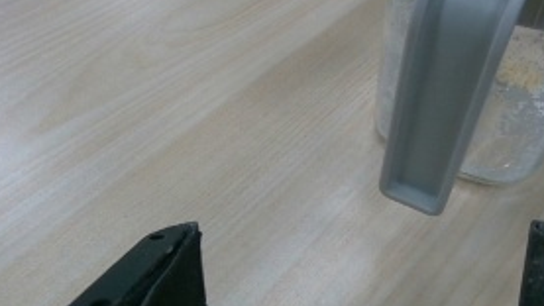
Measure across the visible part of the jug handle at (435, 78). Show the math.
Physical span ≈ 2.2 cm
Opposite edges: (401, 65), (485, 98)
Span in pixels = √((485 - 401)² + (98 - 65)²) = 90 px
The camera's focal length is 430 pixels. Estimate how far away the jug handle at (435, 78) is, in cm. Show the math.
Distance from the camera = focal length × physical span / span in pixels = 430 × 2.2 / 90 = 10.5 cm
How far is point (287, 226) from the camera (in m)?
0.161
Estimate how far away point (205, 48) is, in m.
0.224
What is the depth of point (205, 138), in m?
0.186
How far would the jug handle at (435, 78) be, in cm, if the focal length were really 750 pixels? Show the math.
Distance from the camera = focal length × physical span / span in pixels = 750 × 2.2 / 90 = 18.3 cm
